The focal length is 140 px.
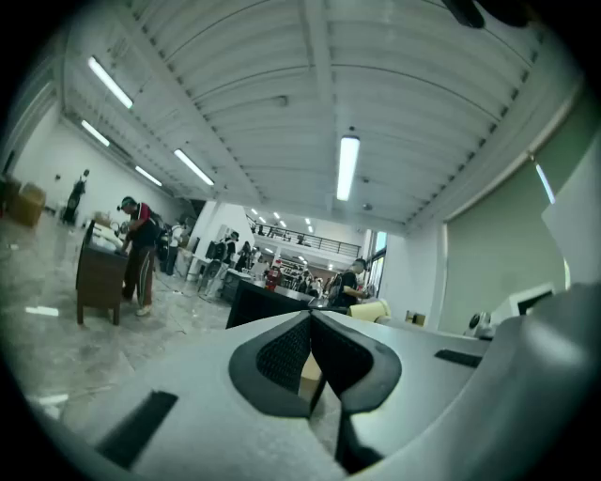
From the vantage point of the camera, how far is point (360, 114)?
3.918 feet

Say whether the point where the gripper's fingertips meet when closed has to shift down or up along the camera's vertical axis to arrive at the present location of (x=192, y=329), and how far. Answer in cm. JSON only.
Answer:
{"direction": "down", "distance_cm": 116.6}

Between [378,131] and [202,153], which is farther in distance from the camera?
[202,153]

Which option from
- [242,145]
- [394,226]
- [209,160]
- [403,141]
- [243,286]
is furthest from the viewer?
[394,226]

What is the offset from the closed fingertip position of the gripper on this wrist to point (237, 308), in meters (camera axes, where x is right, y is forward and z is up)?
(-0.371, 0.582, -0.324)

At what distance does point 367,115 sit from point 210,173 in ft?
11.79

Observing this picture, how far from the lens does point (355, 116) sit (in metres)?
1.25

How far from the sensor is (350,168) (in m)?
1.65

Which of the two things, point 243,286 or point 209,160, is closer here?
point 243,286

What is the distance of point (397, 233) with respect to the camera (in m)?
3.10

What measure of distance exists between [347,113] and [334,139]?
417mm

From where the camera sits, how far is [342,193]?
7.176 feet

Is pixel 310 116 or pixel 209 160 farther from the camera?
pixel 209 160

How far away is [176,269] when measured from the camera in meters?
3.34

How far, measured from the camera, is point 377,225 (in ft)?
10.44

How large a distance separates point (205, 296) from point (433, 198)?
17.014 feet

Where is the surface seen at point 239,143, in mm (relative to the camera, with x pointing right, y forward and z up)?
(-1074, 2010, 1638)

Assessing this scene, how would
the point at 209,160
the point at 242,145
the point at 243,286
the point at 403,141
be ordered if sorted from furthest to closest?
1. the point at 209,160
2. the point at 242,145
3. the point at 403,141
4. the point at 243,286

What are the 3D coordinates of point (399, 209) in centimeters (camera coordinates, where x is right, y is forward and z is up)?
(203.7, 264.0, 65.7)

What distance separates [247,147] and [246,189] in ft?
4.23

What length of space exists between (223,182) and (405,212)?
458.0 centimetres

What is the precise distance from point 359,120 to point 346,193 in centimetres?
109.5

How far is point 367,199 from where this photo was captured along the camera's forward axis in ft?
8.90

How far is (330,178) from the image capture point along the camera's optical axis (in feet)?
7.85

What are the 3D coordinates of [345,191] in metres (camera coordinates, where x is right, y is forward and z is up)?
(0.655, 2.118, 0.768)

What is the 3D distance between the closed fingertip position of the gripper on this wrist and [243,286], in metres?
0.70

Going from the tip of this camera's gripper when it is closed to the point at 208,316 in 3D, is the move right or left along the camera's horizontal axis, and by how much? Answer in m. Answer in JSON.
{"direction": "left", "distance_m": 1.641}
